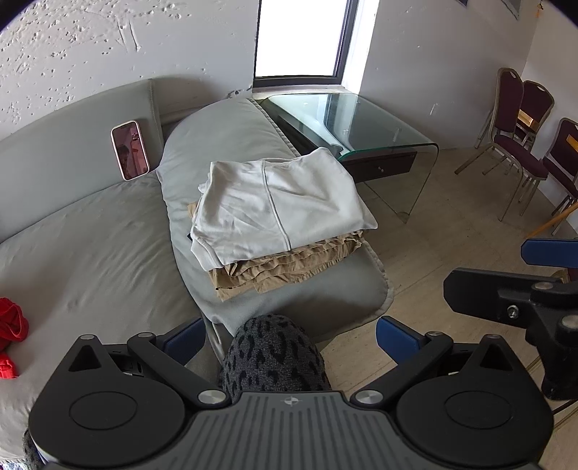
(1) the depth at the beige floor seen at <451, 224>? Measure in centimetres. Reply in plain English.
Solution: The photo places the beige floor seen at <451, 224> at a depth of 120.5 cm.
(2) Which is the closer of the two, the folded tan garment seen at <285, 269> or the phone seen at <130, 150>? Reply in plain English.
Solution: The folded tan garment seen at <285, 269> and the phone seen at <130, 150> differ in depth, and the closer of them is the folded tan garment.
(3) Which one's nearer, the grey sofa arm cushion seen at <231, 141> or the dark leopard-patterned knee seen at <274, 355>? Reply in plain English.
Solution: Of the grey sofa arm cushion seen at <231, 141> and the dark leopard-patterned knee seen at <274, 355>, the lower depth value goes to the dark leopard-patterned knee.
(4) Of the spot at <511, 150> and the spot at <258, 308>, which is a longer way from the camera? Reply in plain English.
Solution: Depth comparison of the spot at <511, 150> and the spot at <258, 308>: the farther is the spot at <511, 150>.
(5) For this image, is the camera closer to the spot at <362, 53> or not, when compared with the folded white garment seen at <278, 208>? Write 1 for yes and 0 for no.
Solution: 0
(6) At what distance from the camera does the spot at <139, 104> appear? Measure in centimetres. Reply in plain English.
Solution: Measured from the camera, the spot at <139, 104> is 56.8 cm away.
